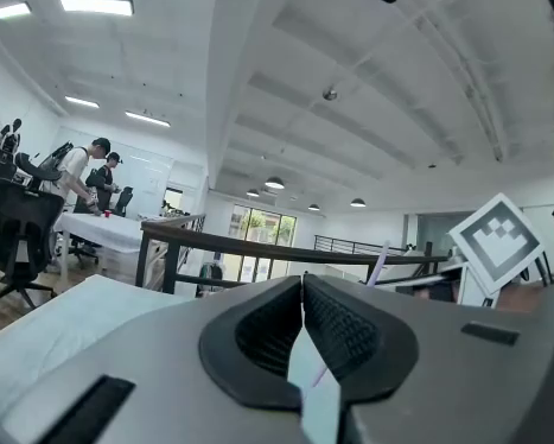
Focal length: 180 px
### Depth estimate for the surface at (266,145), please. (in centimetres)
525.6 cm, roughly.

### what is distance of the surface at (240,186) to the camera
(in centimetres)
The depth is 675.9 cm.

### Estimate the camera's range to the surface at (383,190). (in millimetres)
5690 mm.

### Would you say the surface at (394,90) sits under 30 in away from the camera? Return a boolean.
false

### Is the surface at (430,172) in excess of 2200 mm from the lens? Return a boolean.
true

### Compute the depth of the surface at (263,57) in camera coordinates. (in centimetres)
I'd estimate 219.2 cm.

